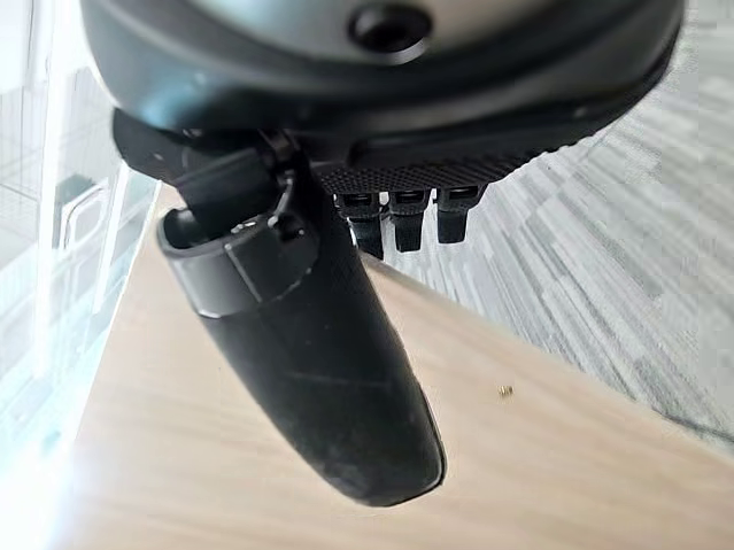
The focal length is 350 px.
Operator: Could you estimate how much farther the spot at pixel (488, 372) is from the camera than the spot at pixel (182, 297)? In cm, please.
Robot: 3.3 cm farther.
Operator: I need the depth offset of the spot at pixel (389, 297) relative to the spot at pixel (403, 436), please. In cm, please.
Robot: The gap is 8.3 cm.
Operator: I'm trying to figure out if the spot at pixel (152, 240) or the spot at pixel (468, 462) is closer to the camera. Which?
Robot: The spot at pixel (152, 240), it seems.
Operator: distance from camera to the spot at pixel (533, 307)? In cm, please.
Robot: Looks like 104.3 cm.
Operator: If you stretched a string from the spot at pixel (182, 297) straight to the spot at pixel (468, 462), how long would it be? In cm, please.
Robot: I get 19.0 cm.
